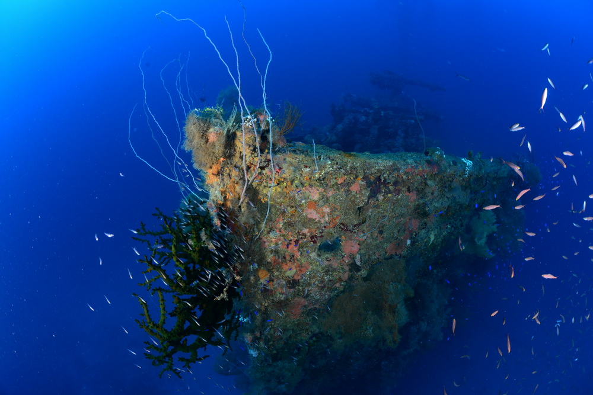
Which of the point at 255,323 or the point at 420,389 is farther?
the point at 420,389

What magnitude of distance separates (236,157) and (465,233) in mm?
7813

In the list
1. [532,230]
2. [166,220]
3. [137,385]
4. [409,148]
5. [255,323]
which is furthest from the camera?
[137,385]

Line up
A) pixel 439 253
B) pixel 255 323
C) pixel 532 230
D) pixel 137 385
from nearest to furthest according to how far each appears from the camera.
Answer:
pixel 255 323 < pixel 439 253 < pixel 532 230 < pixel 137 385

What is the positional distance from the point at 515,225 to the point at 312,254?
11336 mm

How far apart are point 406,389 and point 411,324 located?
5097mm

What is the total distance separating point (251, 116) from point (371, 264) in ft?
13.8

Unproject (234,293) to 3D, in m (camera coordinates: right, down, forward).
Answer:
(-1.19, 1.85, 5.28)

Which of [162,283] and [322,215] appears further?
[162,283]

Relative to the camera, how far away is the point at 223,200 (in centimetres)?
528

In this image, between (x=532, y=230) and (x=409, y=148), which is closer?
(x=409, y=148)

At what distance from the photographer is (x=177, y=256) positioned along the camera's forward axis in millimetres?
4387

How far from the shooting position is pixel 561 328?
15211mm

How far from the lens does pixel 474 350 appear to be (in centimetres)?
1354

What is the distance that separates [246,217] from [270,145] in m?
1.46

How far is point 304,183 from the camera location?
17.0ft

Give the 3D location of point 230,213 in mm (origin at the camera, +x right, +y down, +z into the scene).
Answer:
(-1264, 306, 5242)

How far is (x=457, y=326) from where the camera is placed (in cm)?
1235

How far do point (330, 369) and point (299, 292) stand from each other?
165 inches

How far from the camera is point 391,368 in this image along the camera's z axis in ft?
32.0

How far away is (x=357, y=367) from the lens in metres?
8.60

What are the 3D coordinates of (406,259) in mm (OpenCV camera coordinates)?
(2809, 1590, 7000)

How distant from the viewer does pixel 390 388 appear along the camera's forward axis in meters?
10.2
